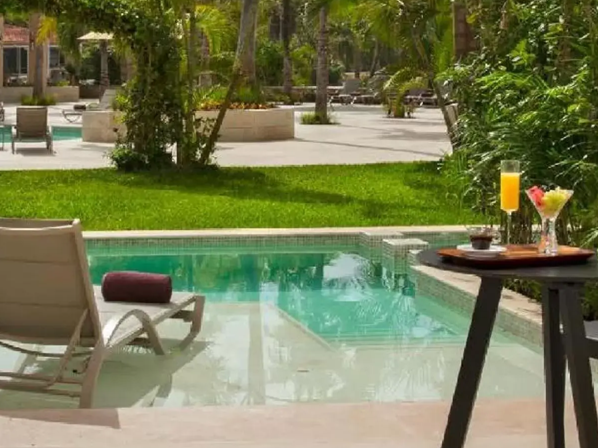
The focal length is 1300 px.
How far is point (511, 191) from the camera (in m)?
3.889
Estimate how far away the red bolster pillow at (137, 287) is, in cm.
665.2
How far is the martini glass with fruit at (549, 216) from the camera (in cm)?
372.9
